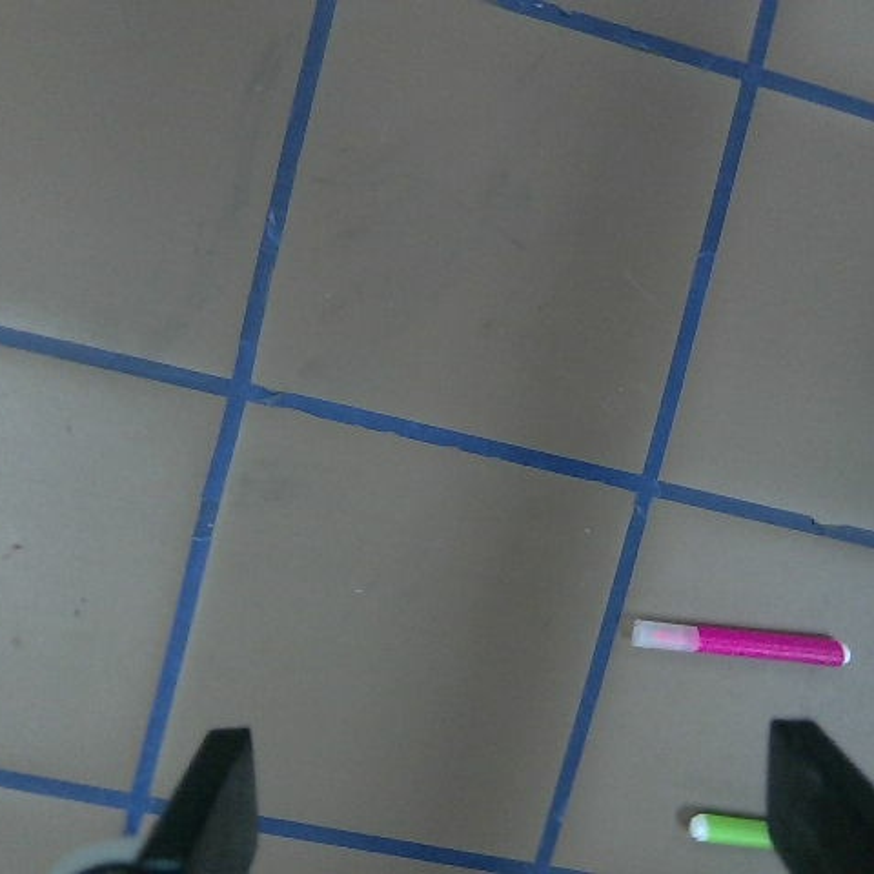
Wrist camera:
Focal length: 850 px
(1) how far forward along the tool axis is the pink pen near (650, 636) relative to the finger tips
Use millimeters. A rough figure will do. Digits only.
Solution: 326
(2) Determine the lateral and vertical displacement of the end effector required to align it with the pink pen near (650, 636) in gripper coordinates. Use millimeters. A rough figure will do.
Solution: right: 108, then down: 95
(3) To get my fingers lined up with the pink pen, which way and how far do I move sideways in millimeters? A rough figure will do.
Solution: right: 108
